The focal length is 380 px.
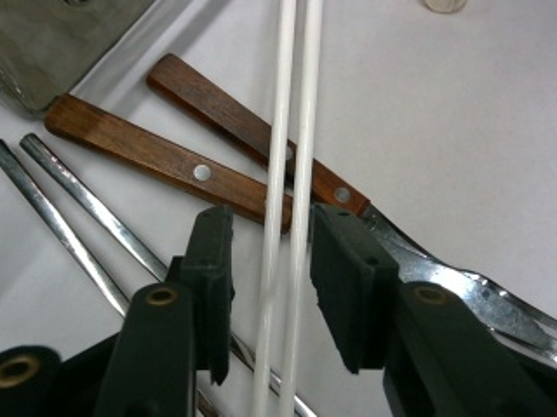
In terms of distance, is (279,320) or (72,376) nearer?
(72,376)

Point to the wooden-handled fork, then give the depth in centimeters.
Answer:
(161, 157), 13.2 centimeters

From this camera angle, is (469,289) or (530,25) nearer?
(469,289)

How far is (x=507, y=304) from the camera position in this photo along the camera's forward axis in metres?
0.148

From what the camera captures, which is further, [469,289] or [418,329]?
[469,289]

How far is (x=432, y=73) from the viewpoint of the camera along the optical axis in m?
0.178

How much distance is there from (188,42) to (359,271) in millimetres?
129

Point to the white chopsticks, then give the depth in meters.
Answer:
(305, 131), 0.150 meters

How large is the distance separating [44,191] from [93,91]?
0.044 meters

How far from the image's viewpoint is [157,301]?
6.6cm

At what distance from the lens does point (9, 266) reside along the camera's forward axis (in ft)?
0.407

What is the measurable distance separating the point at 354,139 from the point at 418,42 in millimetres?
61

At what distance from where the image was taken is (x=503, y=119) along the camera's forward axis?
0.589ft

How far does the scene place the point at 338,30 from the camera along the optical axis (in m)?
0.174

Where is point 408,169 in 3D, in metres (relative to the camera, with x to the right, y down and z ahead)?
(0.054, -0.016, 0.164)

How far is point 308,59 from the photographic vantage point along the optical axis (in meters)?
0.166

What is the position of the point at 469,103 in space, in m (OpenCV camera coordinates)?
(0.085, -0.047, 0.178)

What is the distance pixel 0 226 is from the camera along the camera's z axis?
0.126 metres

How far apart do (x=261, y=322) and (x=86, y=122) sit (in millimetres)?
97
